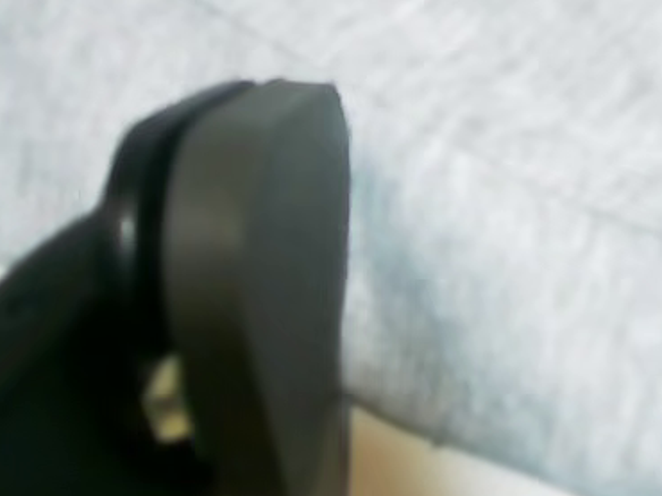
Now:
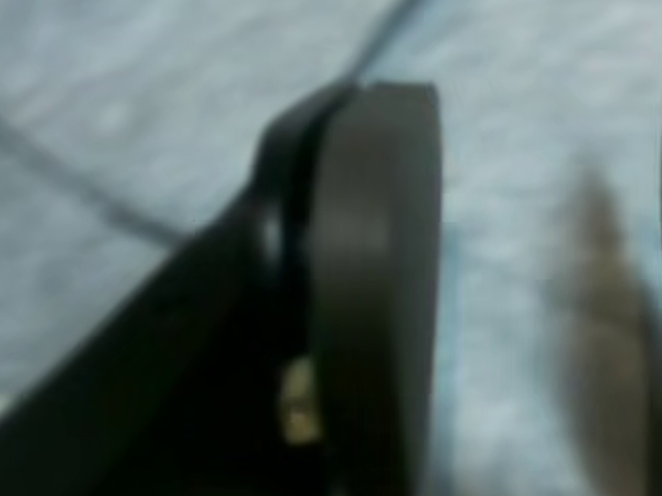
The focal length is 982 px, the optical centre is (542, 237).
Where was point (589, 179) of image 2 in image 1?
hidden
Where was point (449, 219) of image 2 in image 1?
hidden
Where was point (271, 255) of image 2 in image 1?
on the gripper
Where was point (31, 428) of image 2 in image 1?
on the gripper
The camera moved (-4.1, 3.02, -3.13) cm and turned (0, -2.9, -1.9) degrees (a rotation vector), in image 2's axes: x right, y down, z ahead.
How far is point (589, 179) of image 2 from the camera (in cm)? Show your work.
Same point in image 1: hidden, so can't triangulate
Estimated depth: about 15.4 cm
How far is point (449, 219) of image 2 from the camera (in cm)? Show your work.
Same point in image 1: hidden, so can't triangulate
Estimated depth: about 15.7 cm
